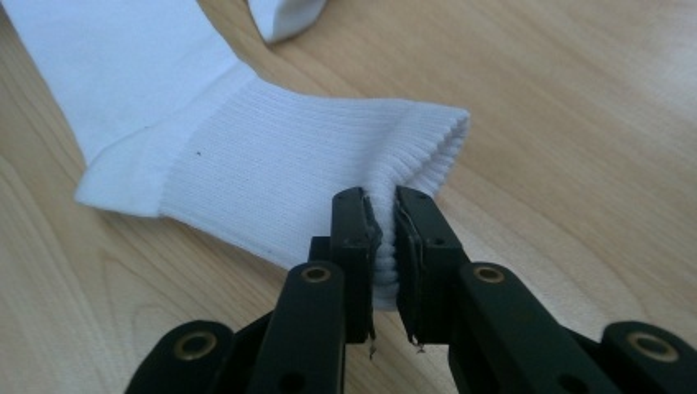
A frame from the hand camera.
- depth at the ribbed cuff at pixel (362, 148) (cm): 12.2
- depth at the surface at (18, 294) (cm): 14.6
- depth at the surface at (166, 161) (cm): 14.1
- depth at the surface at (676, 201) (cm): 13.7
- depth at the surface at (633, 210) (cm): 13.7
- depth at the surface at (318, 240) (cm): 8.3
